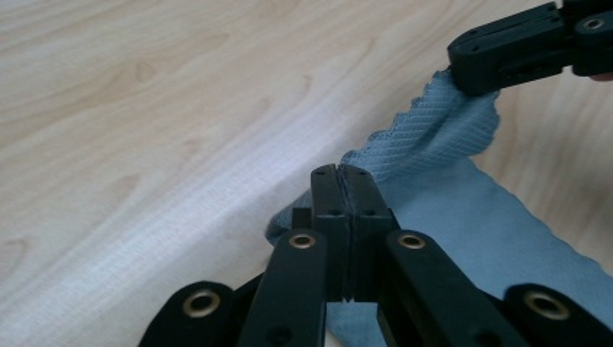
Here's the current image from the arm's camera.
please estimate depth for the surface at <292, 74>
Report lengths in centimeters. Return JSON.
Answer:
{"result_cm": 20.1}
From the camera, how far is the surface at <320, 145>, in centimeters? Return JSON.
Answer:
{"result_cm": 18.0}
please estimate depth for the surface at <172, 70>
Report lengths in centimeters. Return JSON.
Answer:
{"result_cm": 18.7}
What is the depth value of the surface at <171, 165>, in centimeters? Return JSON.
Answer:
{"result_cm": 16.1}
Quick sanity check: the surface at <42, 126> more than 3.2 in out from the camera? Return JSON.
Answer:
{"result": true}
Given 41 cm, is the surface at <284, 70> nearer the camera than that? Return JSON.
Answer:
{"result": true}
